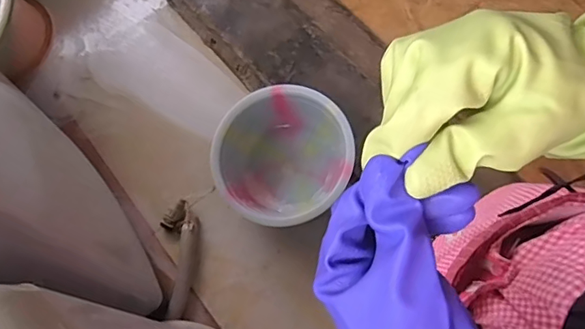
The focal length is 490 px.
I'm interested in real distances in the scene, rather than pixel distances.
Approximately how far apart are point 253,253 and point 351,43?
0.659m

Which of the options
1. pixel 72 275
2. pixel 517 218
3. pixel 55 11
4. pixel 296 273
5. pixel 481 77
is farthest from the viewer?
pixel 55 11

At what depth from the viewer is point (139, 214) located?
124.8cm

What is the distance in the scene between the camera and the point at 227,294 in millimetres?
1181

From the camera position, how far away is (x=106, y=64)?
4.715ft

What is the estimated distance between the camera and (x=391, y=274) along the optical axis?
0.244m

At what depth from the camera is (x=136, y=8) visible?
4.873 ft

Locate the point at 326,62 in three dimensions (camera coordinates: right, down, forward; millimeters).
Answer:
(94, -286, 1376)

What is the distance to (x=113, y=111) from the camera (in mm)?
1387

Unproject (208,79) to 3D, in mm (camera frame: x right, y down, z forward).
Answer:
(-244, -246, 1407)

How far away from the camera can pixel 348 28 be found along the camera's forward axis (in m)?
1.459

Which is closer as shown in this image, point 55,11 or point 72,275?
point 72,275

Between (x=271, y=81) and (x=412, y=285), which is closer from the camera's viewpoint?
(x=412, y=285)

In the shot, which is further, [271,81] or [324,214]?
[271,81]

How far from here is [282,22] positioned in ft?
4.666

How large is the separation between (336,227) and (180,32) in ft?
4.331

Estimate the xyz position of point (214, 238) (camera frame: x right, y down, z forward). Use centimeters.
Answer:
(-19.7, 18.3, 122.9)

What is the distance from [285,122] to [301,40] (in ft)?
0.978

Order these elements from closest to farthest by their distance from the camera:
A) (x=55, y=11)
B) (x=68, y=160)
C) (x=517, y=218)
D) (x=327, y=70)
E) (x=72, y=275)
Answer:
(x=517, y=218) < (x=72, y=275) < (x=68, y=160) < (x=327, y=70) < (x=55, y=11)

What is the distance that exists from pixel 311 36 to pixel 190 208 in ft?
1.952

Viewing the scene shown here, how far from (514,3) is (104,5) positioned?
4.168 ft

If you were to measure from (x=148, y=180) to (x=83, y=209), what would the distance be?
0.972ft

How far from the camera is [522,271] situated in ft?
1.245
